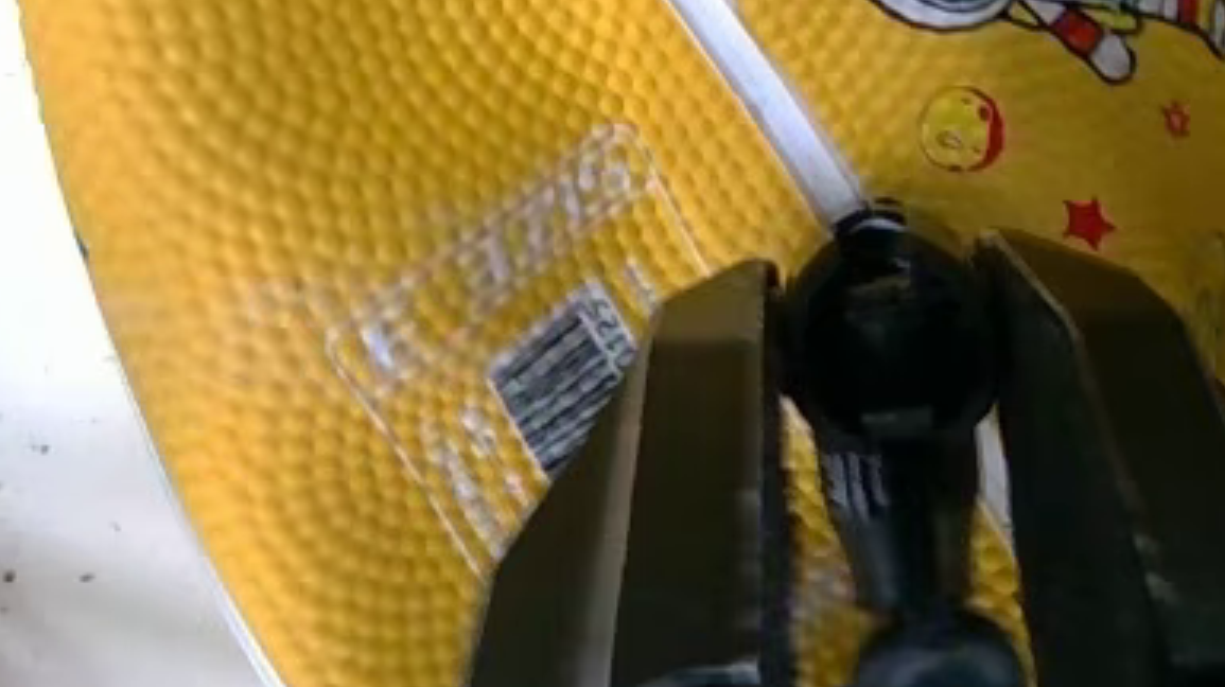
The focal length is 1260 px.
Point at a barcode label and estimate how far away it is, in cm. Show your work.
Location: (555, 383)
Opposite edges: (515, 426), (625, 325)
Size in the image = √((625 - 515)² + (426 - 325)²) = 149 px
True size ≈ 1.3 cm
Distance = focal length × true size / size in the image = 1260 × 1.3 / 149 = 11.0 cm
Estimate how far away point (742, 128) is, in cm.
10.9
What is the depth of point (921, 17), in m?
0.104
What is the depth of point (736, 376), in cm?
8.0
